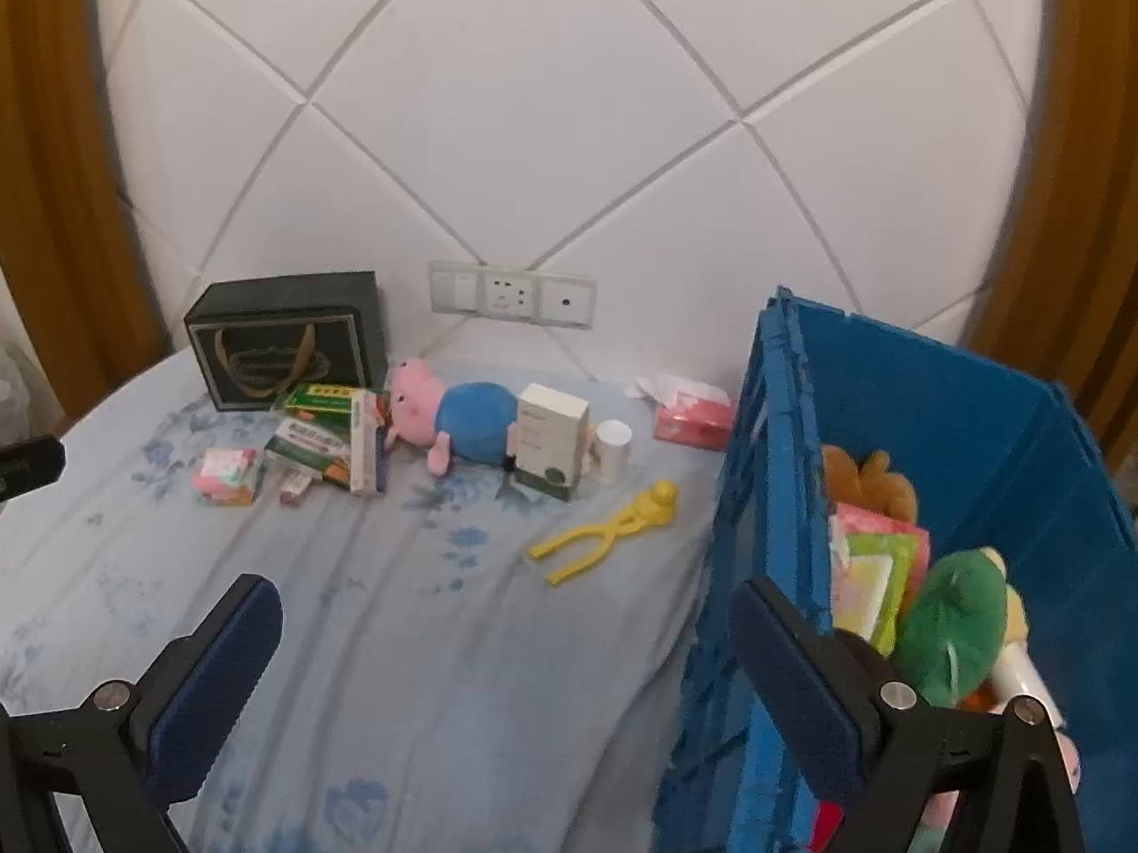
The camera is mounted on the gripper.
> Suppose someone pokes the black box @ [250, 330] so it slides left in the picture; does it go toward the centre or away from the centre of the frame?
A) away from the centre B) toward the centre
A)
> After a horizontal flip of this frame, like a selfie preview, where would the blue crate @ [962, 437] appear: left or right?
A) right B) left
B)
